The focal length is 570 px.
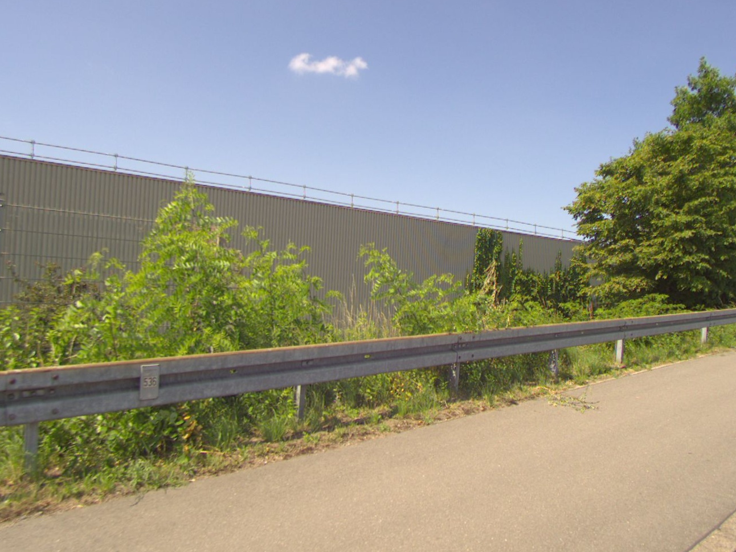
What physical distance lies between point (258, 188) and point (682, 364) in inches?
869

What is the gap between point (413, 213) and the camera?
33204 millimetres

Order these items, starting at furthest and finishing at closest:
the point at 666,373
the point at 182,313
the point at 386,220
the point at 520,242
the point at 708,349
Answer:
the point at 520,242
the point at 386,220
the point at 708,349
the point at 666,373
the point at 182,313

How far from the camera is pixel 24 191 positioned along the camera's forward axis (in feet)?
71.9

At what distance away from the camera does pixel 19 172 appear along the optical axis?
21.9 m

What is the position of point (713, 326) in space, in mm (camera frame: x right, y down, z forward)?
(7641, 1070, 12632)

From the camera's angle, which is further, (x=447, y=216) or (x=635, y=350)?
(x=447, y=216)

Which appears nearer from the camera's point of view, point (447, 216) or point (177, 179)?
point (177, 179)

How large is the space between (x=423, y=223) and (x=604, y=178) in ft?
45.0

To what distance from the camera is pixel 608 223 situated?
21736mm

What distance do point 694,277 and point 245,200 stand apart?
18978 mm

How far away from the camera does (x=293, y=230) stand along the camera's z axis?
94.1ft

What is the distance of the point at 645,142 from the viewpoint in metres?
20.1

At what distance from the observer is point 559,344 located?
7159 mm

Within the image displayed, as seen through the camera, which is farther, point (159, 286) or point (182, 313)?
point (159, 286)

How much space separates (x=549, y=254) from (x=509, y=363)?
115 feet

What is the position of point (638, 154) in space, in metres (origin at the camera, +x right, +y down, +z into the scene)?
(9.13, -3.94, 19.22)

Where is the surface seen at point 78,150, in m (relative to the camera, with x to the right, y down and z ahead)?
(-11.91, -4.99, 23.09)

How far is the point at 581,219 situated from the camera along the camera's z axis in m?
20.9

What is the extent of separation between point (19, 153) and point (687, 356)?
23.5 metres

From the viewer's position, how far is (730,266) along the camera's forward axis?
61.2ft

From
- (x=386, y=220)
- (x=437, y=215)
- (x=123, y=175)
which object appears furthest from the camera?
(x=437, y=215)

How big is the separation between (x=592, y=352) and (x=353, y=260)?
74.8 feet
